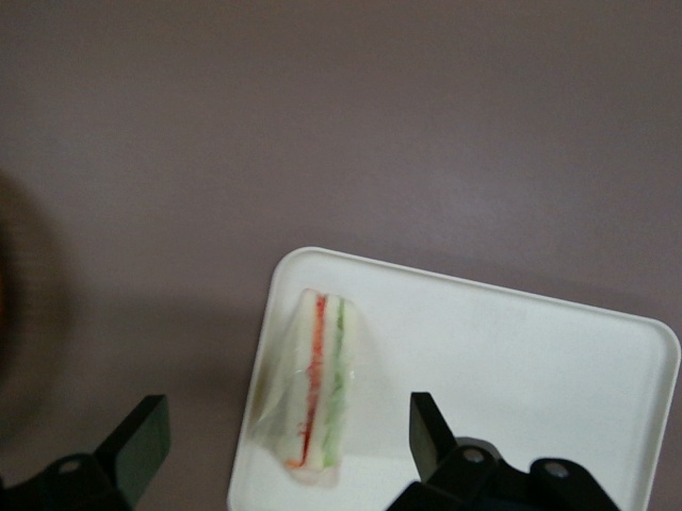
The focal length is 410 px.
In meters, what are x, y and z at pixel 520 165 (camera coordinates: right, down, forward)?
(0.165, -0.089, 0.384)

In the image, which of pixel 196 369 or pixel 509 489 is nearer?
pixel 509 489

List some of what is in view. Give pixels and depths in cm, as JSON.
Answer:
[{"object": "basket", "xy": [12, 309], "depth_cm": 36.9}, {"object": "sandwich", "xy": [319, 389], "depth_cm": 36.9}]

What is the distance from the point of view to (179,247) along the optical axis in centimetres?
37.5

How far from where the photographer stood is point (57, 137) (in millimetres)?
372

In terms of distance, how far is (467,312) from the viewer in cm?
38.1

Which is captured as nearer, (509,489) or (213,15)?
(509,489)

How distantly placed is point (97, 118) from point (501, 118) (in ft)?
1.22

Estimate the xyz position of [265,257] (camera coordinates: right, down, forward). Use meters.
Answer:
(-0.071, -0.004, 0.377)

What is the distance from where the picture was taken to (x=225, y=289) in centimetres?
37.6

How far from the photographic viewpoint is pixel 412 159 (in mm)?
381

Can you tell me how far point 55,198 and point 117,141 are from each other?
0.250 feet

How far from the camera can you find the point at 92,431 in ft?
1.22

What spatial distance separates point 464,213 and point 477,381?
6.15 inches

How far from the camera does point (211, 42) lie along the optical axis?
1.235 ft

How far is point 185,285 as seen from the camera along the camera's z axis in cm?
37.5

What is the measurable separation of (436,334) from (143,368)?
0.27 meters
